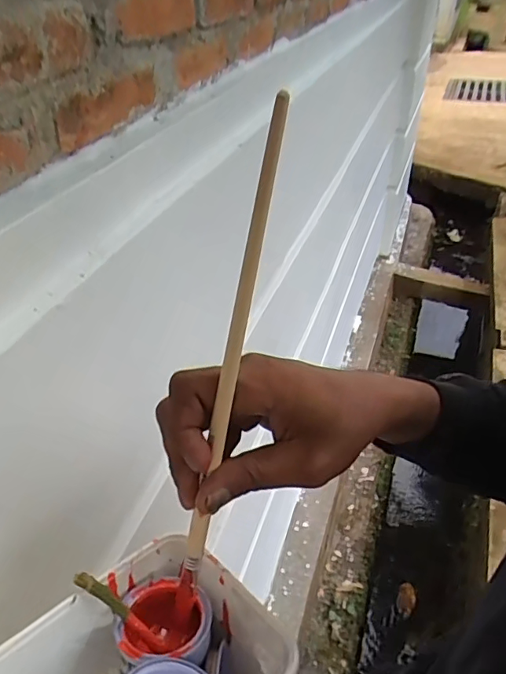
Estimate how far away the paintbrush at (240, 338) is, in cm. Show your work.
Edge pixels: (286, 89), (187, 595)
Real span across the line of sight ≈ 25.9 cm
Span in the image = sqrt((286 - 187)^2 + (595 - 89)^2) = 516 px
Focal length ≈ 500 px
Depth = focal length * real span / span in the image = 500 * 25.9 / 516 = 25.1 cm
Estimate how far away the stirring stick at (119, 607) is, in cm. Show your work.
Edge pixels: (77, 574), (165, 649)
Real span across the line of sight ≈ 6.8 cm
Span in the image = sqrt((165 - 77)^2 + (649 - 574)^2) = 116 px
Depth = focal length * real span / span in the image = 500 * 6.8 / 116 = 29.3 cm
